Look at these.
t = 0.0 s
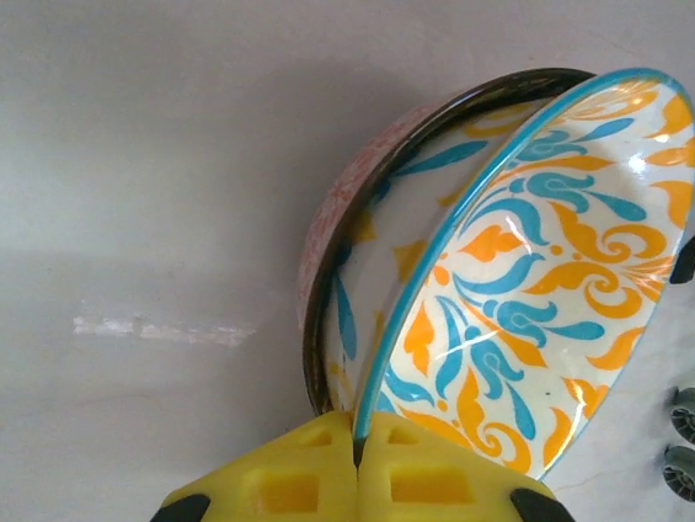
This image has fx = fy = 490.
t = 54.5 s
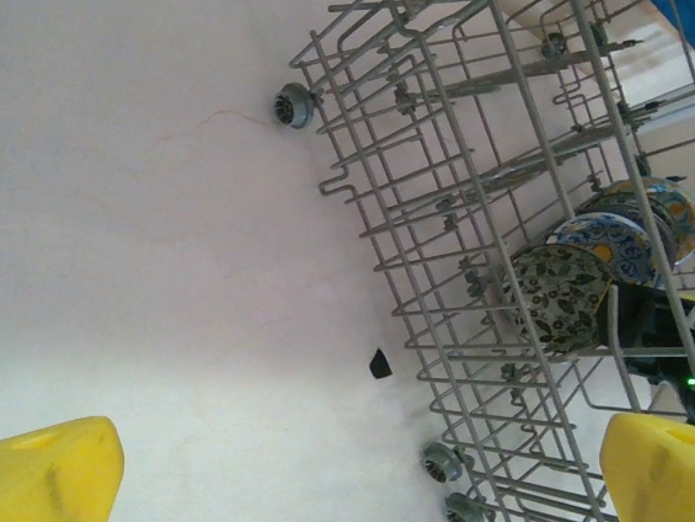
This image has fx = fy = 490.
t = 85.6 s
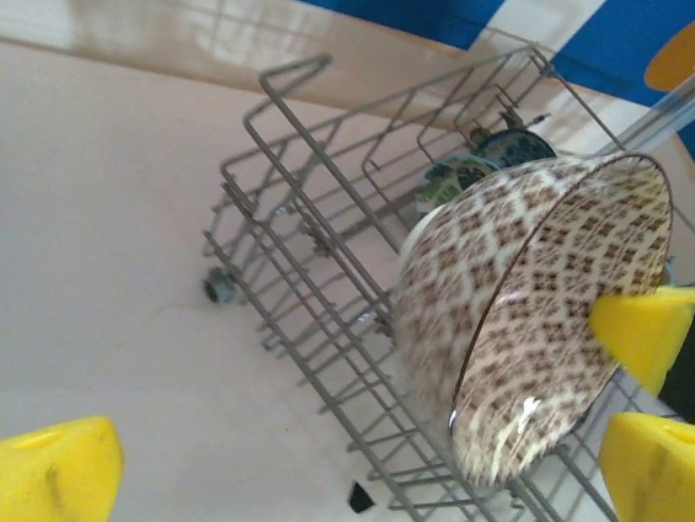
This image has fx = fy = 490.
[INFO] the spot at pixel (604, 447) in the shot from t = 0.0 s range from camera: 287 mm
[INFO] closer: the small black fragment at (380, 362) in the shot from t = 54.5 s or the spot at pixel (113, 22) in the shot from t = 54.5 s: the spot at pixel (113, 22) in the shot from t = 54.5 s
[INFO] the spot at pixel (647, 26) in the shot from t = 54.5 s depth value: 667 mm
